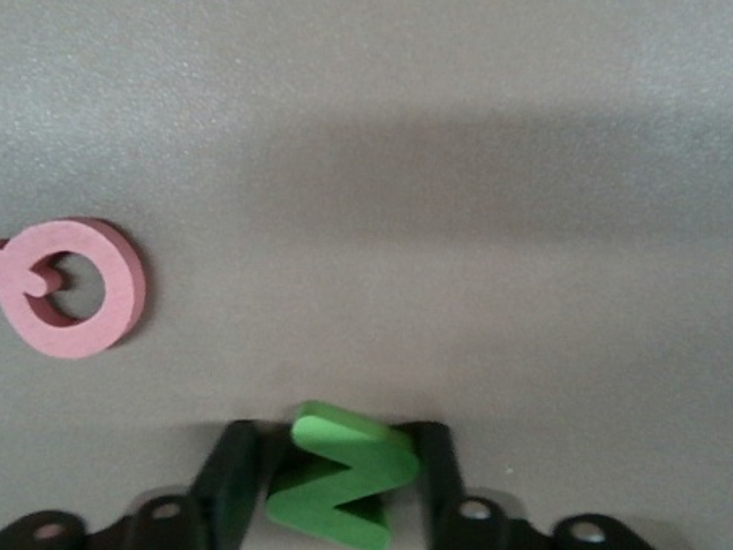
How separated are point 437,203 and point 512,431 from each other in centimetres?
6.0

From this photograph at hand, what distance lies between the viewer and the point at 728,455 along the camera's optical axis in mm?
157

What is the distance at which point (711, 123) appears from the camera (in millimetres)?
141

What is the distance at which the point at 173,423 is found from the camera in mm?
158

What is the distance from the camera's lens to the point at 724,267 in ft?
0.484

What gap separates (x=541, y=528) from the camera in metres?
0.162

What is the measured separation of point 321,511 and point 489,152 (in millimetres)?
94

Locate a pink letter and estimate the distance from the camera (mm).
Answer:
(68, 287), 150 mm

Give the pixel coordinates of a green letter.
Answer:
(338,484)

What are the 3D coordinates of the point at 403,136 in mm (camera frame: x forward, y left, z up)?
(142, -9, 32)

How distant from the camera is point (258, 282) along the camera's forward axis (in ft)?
0.492

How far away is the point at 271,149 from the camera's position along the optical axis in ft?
0.471

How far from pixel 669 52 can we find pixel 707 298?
0.059 metres

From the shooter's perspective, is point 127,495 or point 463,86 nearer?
point 463,86

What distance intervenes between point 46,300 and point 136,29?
6.7 centimetres

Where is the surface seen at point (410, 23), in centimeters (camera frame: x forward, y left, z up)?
(13.7, -1.0, 5.6)

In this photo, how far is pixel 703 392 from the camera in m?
0.154
